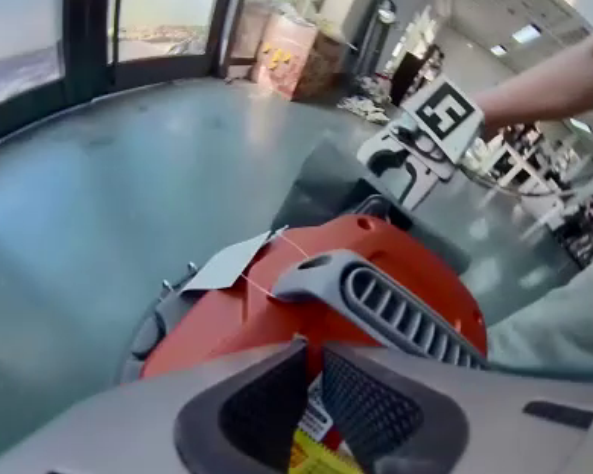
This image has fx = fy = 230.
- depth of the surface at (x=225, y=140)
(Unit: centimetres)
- 94 centimetres
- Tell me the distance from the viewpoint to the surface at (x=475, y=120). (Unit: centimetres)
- 20 centimetres
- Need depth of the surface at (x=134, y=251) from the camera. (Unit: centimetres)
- 56 centimetres
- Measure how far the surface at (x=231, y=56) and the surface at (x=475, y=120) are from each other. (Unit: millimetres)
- 1593 millimetres
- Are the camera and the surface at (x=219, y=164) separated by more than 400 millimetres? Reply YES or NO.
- YES
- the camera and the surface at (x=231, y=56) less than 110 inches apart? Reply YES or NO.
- YES
